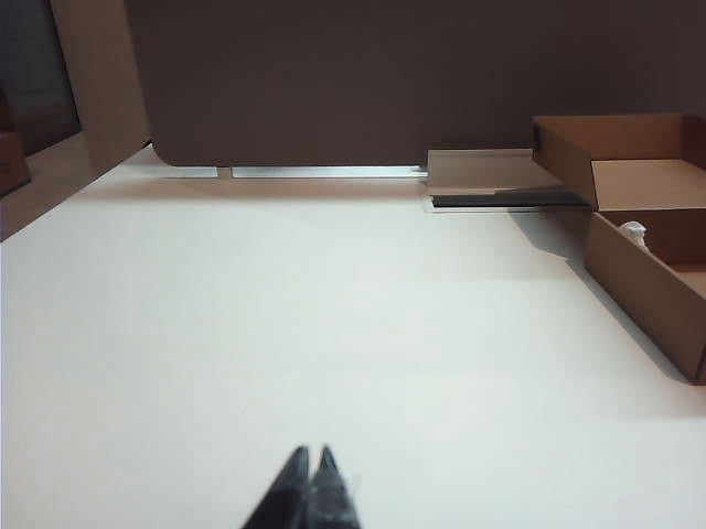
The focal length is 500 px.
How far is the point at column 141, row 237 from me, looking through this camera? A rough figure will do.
0.59 meters.
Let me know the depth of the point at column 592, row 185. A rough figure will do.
0.49 meters.
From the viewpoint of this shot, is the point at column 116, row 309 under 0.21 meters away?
No.
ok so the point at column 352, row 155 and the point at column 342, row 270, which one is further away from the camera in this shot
The point at column 352, row 155.
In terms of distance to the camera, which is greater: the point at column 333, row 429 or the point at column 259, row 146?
The point at column 259, row 146.
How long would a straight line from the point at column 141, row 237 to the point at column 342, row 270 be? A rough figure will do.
0.25 meters.
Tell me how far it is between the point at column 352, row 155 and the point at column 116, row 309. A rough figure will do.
0.42 meters.
